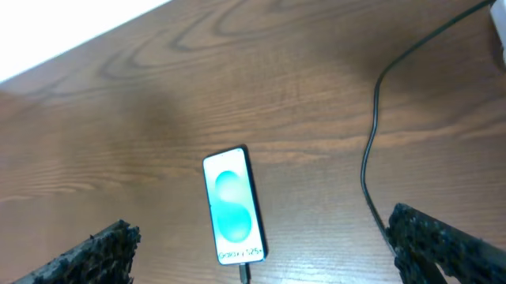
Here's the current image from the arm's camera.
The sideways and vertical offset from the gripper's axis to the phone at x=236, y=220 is 2.2 cm left and 18.2 cm down.
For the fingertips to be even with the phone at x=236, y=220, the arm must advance 21.1 cm.
